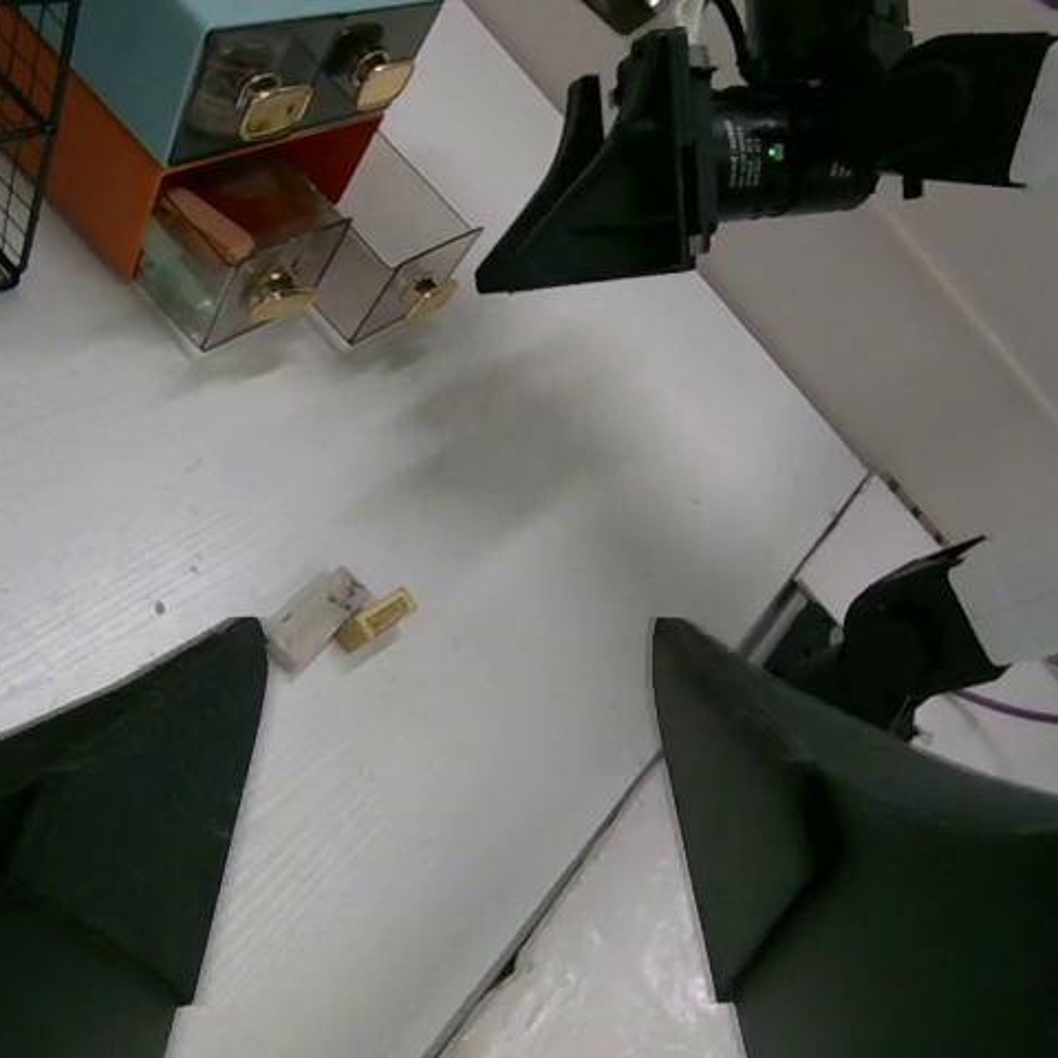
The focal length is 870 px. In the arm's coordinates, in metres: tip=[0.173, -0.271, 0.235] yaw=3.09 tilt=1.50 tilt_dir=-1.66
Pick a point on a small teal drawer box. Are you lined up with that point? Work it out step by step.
Small teal drawer box: at (208, 78)
Going straight down, the gripper lands at: (163, 896)
Error right in the picture ≈ -0.070 m (as if seen from straight overhead; perspective puts the point's pixel right of the landing spot)
Error up in the picture ≈ 0.283 m
Picture right, in the arm's axes = (cos(yaw), sin(yaw)) = (cos(3.09), sin(3.09)) = (-0.999, 0.052)
Picture up, in the arm's axes = (-sin(yaw), cos(yaw)) = (-0.052, -0.999)
Move = error right × picture right + error up × picture up = -0.070 × (-0.999, 0.052) + 0.283 × (-0.052, -0.999) = (0.055, -0.286) m
Target = tip + move = (0.173, -0.271) + (0.055, -0.286) = (0.228, -0.557) m
Distance to move = √(0.055² + (-0.286)²) = 0.291 m
Lined up (within 0.02 m)? 0.291 ≥ 0.02, so no
